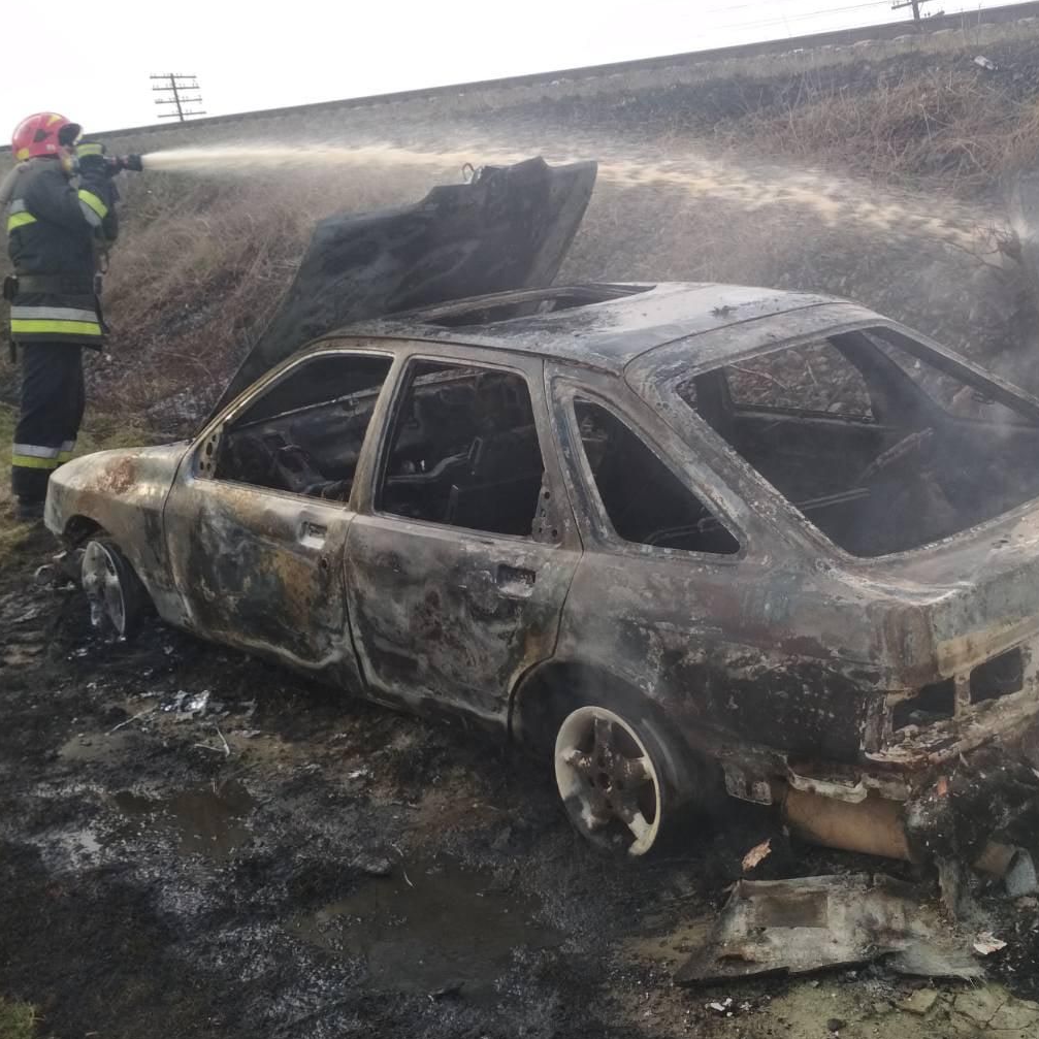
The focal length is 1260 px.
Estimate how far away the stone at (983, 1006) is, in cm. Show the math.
Endpoints: (956, 993), (994, 1017)
Physical size: about 10.4 cm
Size in the image = sqrt((994 - 956)^2 + (1017 - 993)^2) = 45 px
Depth = focal length * physical size / size in the image = 1260 * 10.4 / 45 = 291.2 cm
